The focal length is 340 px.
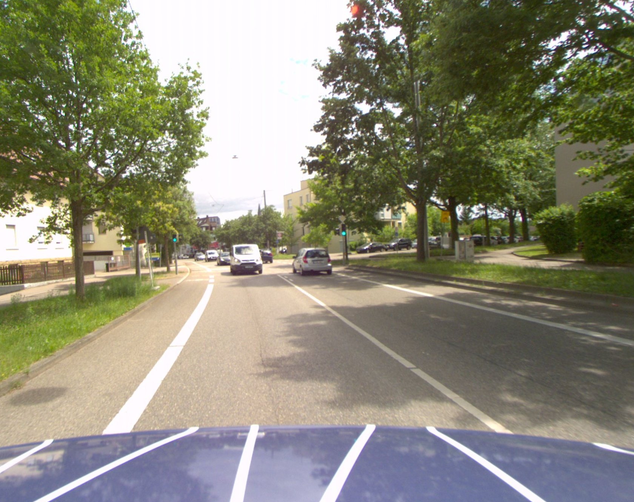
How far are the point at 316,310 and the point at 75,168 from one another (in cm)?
765

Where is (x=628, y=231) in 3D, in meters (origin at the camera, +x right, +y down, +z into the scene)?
(11.73, -0.74, 15.83)

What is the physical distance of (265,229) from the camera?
5307 centimetres

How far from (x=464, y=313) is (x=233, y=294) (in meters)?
7.68

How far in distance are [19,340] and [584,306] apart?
11895 millimetres

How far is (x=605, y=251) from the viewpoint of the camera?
16.3 m

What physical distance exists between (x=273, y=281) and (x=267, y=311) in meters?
8.85

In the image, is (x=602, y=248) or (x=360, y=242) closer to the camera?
(x=602, y=248)

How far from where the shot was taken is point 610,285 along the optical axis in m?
10.2

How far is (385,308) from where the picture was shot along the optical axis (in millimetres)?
9750

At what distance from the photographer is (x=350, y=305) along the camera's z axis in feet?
33.8

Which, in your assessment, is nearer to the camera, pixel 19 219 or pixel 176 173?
pixel 176 173

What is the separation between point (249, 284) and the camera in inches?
639

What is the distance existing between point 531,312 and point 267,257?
2947 centimetres

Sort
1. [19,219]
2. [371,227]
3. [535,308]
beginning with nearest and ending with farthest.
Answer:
[535,308], [19,219], [371,227]

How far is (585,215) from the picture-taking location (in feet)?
54.2

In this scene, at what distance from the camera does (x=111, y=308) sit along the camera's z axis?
8.27m

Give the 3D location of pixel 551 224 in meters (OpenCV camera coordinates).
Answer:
(12.73, -1.49, 22.15)

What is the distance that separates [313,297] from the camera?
1207 centimetres

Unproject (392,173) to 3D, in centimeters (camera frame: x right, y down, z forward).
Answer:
(391, -434, 2039)

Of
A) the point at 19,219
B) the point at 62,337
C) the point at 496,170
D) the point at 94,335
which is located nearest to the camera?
the point at 62,337

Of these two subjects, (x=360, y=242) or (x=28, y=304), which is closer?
(x=28, y=304)

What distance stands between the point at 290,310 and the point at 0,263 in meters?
20.8
